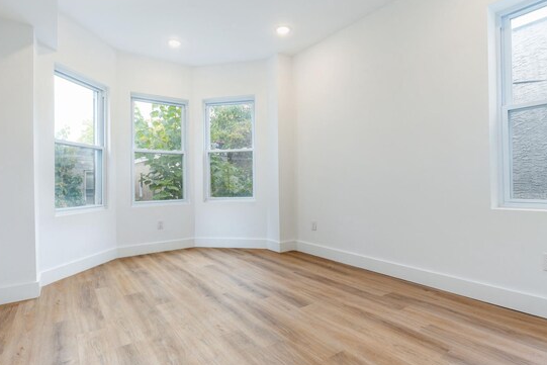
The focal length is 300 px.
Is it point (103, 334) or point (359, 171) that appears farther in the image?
point (359, 171)

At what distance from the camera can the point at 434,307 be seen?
2.27m

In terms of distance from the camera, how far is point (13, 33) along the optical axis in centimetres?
244

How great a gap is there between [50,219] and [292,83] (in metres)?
3.35

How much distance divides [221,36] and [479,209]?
3.21m

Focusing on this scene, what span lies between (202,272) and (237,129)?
221cm

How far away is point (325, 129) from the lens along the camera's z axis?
3828mm

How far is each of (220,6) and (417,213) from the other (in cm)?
275

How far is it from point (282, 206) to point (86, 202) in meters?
2.44

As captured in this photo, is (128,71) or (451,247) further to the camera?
(128,71)

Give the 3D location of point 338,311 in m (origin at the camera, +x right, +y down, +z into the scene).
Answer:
(0.47, 0.95, 2.21)

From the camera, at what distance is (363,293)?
258cm

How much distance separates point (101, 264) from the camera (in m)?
3.55

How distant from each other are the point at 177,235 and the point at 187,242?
187 mm

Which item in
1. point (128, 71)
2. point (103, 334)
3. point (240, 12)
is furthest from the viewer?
point (128, 71)

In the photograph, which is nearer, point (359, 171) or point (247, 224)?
point (359, 171)

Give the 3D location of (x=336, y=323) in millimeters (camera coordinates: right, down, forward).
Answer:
(419, 946, 2032)

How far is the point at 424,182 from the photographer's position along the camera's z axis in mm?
2787

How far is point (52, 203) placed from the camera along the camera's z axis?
2946 millimetres

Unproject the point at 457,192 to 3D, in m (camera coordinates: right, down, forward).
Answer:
(1.51, 0.09, 2.55)

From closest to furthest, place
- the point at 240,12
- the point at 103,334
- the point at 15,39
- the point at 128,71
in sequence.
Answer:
the point at 103,334 < the point at 15,39 < the point at 240,12 < the point at 128,71

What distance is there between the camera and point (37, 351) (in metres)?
1.66

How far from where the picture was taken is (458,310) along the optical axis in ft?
7.28
